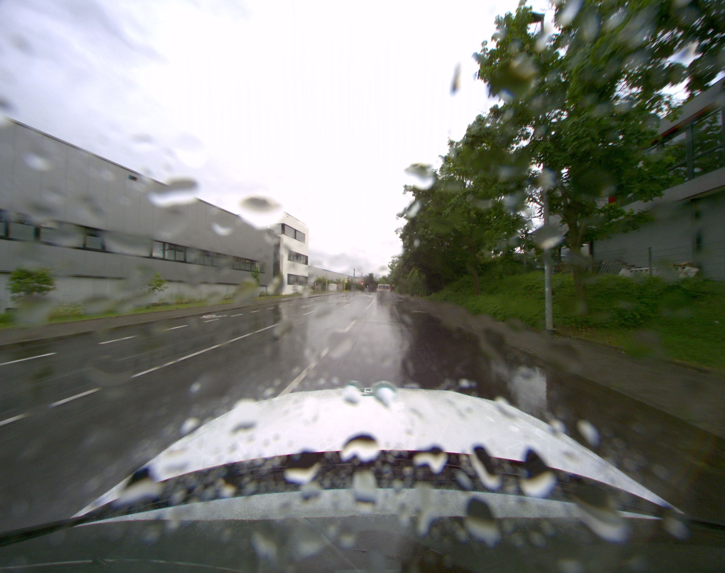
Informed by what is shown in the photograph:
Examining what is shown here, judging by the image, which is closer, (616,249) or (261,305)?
(616,249)

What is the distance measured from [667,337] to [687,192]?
8.30 metres

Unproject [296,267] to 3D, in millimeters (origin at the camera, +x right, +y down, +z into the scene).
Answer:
(-11795, -2863, 45204)

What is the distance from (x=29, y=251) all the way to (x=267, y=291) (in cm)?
1814

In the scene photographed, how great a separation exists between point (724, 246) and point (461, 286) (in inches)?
538

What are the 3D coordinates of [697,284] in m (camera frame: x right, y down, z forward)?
(10.89, -0.02, 8.96)

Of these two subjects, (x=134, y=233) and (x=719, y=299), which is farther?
(x=134, y=233)

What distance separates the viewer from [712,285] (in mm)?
8370

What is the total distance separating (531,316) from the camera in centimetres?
975

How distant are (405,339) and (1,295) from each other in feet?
64.0

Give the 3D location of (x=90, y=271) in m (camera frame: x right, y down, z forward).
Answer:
(-16.84, -0.80, 16.51)

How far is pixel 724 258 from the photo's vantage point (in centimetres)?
978

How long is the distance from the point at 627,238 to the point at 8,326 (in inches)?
1052

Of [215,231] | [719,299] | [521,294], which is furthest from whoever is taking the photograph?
[215,231]

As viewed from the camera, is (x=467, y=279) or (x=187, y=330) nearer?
(x=187, y=330)

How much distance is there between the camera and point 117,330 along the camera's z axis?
9.10 meters

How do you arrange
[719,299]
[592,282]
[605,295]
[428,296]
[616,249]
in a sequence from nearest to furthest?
1. [719,299]
2. [605,295]
3. [592,282]
4. [616,249]
5. [428,296]

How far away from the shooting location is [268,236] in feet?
116

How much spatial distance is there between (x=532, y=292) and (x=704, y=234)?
19.9 ft

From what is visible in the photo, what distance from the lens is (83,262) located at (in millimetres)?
16139

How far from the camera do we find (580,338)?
7.28 meters

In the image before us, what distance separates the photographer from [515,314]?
430 inches

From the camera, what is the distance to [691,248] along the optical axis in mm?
10762
